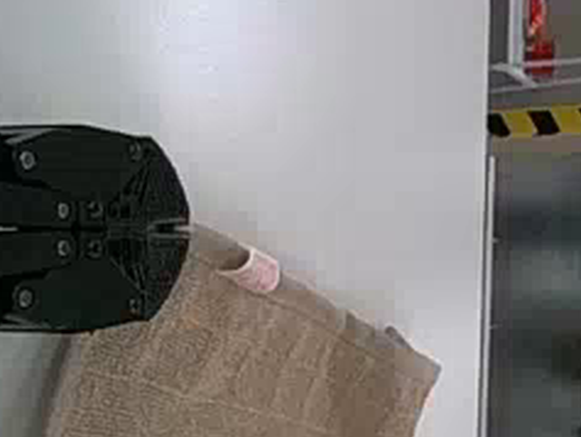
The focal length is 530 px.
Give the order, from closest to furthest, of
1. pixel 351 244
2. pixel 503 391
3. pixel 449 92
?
1. pixel 351 244
2. pixel 449 92
3. pixel 503 391

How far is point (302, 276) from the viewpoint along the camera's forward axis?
33.2 cm

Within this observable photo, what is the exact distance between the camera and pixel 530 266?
3.702m

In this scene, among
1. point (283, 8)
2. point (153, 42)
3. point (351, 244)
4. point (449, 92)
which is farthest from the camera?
point (449, 92)

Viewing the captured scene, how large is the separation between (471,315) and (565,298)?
4.767m

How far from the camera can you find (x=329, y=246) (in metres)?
0.351

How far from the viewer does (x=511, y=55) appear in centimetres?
165.6

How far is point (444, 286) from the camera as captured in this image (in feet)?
1.576

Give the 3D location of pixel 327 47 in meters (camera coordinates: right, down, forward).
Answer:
(0.025, -0.111, 0.348)

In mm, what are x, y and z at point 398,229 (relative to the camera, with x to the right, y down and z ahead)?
(86, 9, 417)

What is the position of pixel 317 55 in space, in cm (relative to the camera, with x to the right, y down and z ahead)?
(1.8, -10.4, 34.1)

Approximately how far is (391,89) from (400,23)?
5.6 cm

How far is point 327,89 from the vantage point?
0.348 metres

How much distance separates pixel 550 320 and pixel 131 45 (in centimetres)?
469.2

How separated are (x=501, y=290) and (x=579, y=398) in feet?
10.703

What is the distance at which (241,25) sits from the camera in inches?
11.58

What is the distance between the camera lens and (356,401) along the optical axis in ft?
1.085

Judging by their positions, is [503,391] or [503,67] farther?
[503,391]

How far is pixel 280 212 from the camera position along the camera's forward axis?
0.317 m

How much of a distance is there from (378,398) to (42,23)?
272mm

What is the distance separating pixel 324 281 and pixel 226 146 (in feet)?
0.377

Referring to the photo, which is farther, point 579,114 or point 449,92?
point 579,114

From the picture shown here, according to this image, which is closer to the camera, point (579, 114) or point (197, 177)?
point (197, 177)
